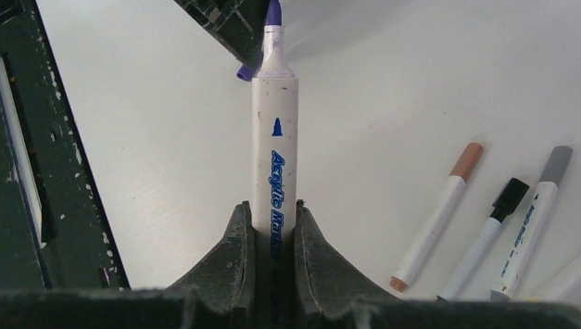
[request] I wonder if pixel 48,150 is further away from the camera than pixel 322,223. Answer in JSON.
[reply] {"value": true}
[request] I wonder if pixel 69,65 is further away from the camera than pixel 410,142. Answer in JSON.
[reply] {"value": true}
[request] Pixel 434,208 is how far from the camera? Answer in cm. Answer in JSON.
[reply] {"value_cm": 29.1}
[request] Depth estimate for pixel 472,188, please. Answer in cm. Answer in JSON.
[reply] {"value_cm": 29.6}
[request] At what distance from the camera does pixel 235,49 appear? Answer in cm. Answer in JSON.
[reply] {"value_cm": 31.9}
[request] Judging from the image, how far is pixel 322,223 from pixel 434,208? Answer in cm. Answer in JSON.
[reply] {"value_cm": 8.2}
